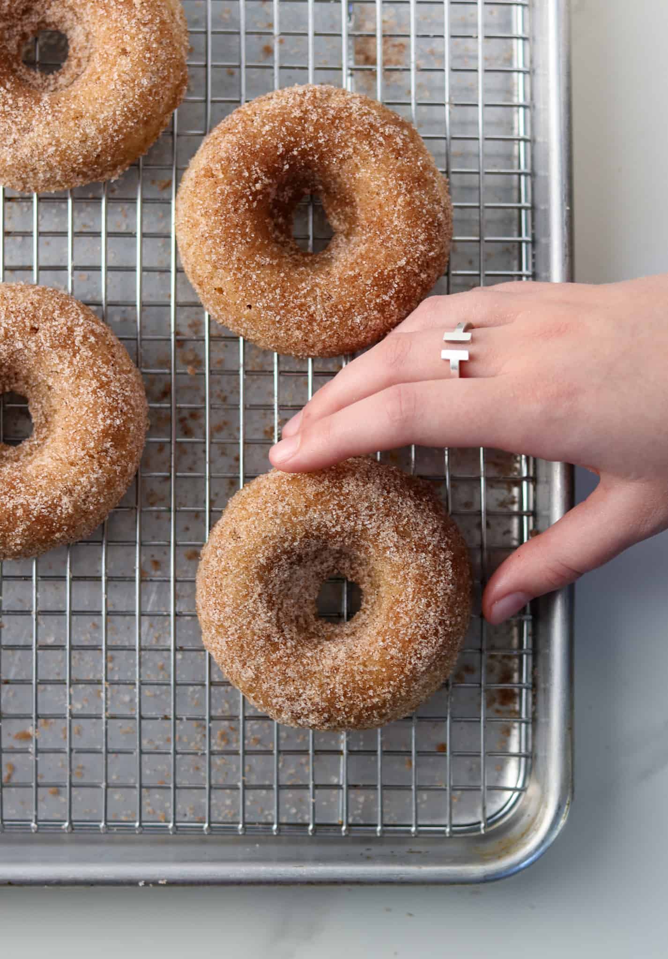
Input: Depth of the spot at 593,190 from the viewer? Measure in centimetres. Tell me briefly.
Output: About 40.1 centimetres.
Input: Measure the sugar-coated donut located at 355,204 to the spot at 456,13, straight line. Measure in centimetres. Tell me briefly.
Output: Somewhere around 7.7 centimetres.
Input: Estimate the distance between the camera and the sugar-coated donut located at 355,204. Measure in centimetres. Tell me briefly.
Output: 37.5 centimetres from the camera.
Input: Give me the range from the camera to the spot at 279,230. Measure in centimetres. Tell me briefly.
Output: It's about 38.2 centimetres away.
Input: Let me know the depth of the spot at 456,13. Measure in centimetres. Tell me briefly.
Output: Approximately 39.7 centimetres.
